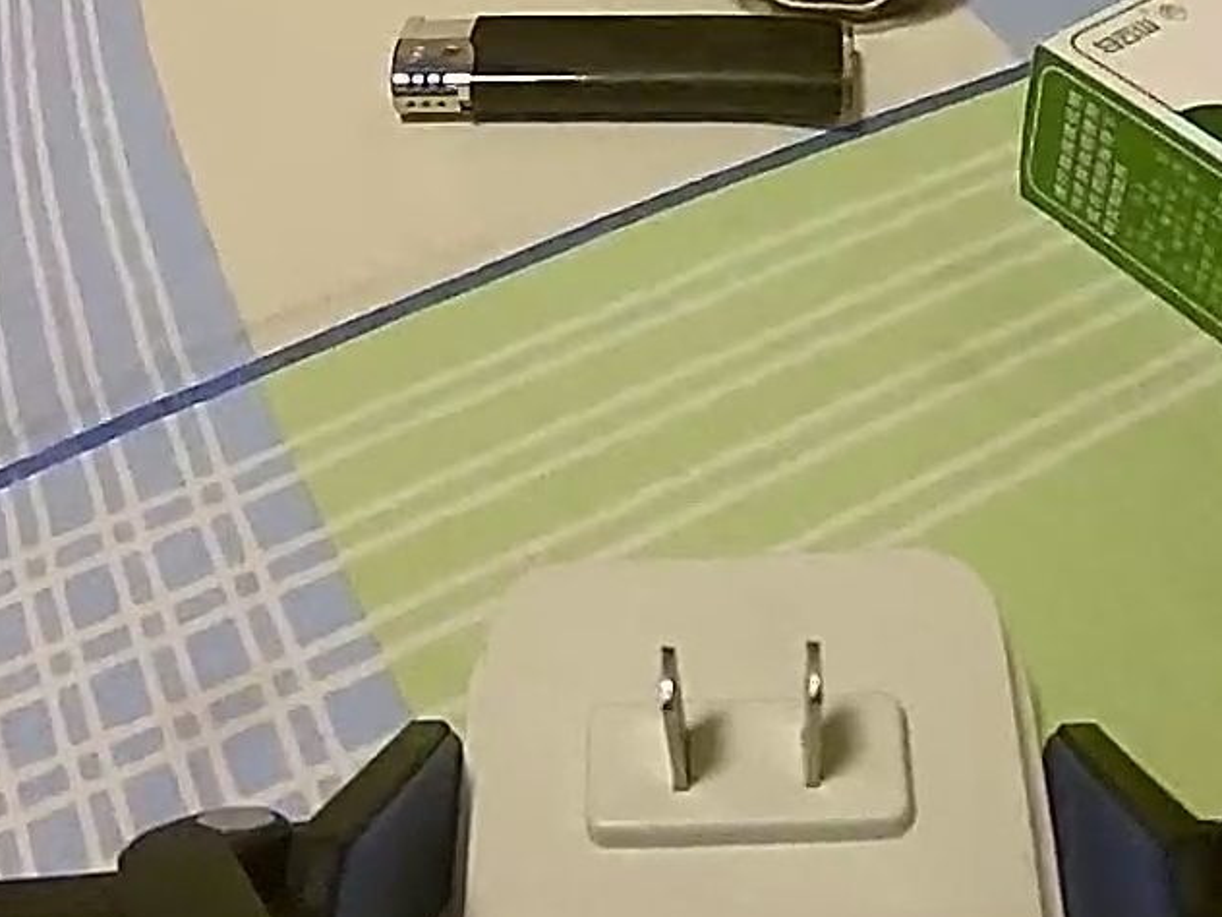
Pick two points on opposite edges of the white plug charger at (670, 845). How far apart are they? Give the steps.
Real size ≈ 5.5 cm
Edges: (462, 854), (1053, 831)
Size in pixels = √((1053 − 462)² + (854 − 831)²) = 591 px
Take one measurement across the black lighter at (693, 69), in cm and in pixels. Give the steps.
Real size ≈ 8.2 cm
Edges: (389, 66), (859, 71)
Size in pixels = √((859 − 389)² + (71 − 66)²) = 470 px
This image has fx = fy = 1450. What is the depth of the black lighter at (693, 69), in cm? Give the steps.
Depth = focal length × real size / size in pixels = 1450 × 8.2 / 470 = 25.3 cm
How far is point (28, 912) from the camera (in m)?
0.086
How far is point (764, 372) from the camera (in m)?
0.211
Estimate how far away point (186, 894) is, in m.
0.088
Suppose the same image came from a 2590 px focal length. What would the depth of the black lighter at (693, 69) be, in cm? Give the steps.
Depth = focal length × real size / size in pixels = 2590 × 8.2 / 470 = 45.2 cm
